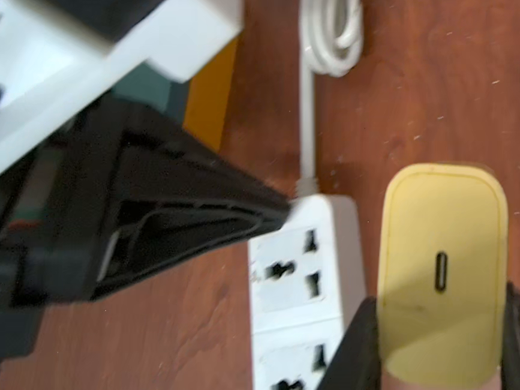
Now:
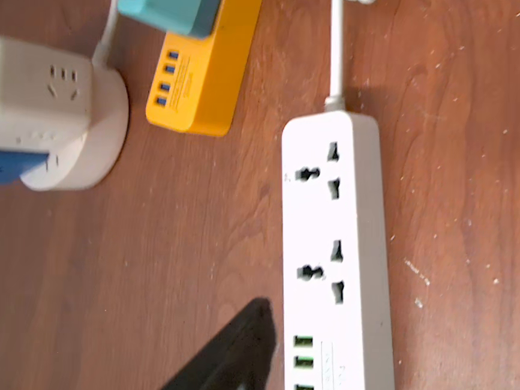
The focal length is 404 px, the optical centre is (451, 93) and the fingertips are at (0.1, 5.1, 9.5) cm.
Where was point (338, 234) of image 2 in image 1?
[320, 337]
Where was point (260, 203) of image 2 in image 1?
[217, 307]
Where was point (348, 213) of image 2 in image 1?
[331, 311]
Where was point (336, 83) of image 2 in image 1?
[308, 163]
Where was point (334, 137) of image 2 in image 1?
[311, 224]
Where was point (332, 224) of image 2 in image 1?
[312, 325]
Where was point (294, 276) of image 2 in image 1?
out of view
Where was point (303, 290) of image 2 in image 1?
out of view
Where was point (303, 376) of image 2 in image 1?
out of view
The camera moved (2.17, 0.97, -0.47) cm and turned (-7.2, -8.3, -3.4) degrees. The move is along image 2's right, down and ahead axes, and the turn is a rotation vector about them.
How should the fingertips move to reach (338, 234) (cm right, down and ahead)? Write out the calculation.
Match in image 1: (320, 337)
Lens distortion: small
Corrected for the turn = (320, 337) rotated by (7.2, 8.3, 3.4) degrees = (377, 260)
Disparity in x = 377 − 338 = 39 px
Pixels from centre = 377 − 451 = -74 px
Depth = (focal length × move right − pixels from centre × move ahead) / disparity = (404 × 2.17 − (-74) × (-0.47)) / 39 = (876.68 − 34.78) / 39 = 841.9 / 39 = 21.6 cm
Right of the camera ≈ -6.0 cm
Down from the camera ≈ 7.0 cm
From the fingertips = (right, down, depth) − fingertips = (-6.0, 7.0, 21.6) − (0.1, 5.1, 9.5) = (-6.1, 1.9, 12.1) cm
Between the fingers? no
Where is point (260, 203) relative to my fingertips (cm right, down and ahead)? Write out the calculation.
Match in image 1: (217, 307)
Lens distortion: small
Corrected for the turn = (217, 307) rotated by (7.2, 8.3, 3.4) degrees = (290, 223)
Disparity in x = 290 − 260 = 30 px
Pixels from centre = 290 − 451 = -161 px
Depth = (focal length × move right − pixels from centre × move ahead) / disparity = (404 × 2.17 − (-161) × (-0.47)) / 30 = (876.68 − 75.67) / 30 = 801.01 / 30 = 26.7 cm
Right of the camera ≈ -12.6 cm
Down from the camera ≈ 6.7 cm
From the fingertips = (right, down, depth) − fingertips = (-12.6, 6.7, 26.7) − (0.1, 5.1, 9.5) = (-12.7, 1.6, 17.2) cm
Between the fingers? no
